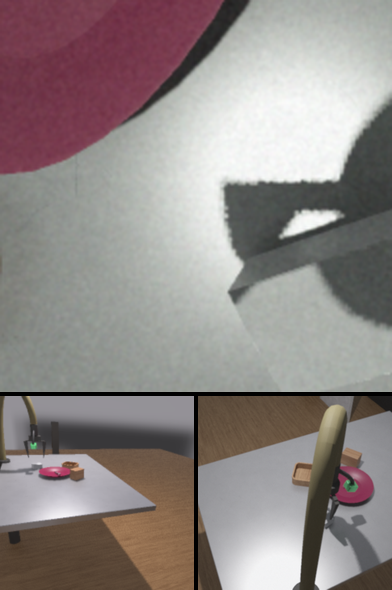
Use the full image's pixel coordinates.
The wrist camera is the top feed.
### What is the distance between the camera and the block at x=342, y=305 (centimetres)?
12.6 centimeters

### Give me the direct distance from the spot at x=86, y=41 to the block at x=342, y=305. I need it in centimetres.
13.2 centimeters

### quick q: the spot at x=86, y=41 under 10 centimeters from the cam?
No

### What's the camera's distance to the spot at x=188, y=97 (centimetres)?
15.9 centimeters

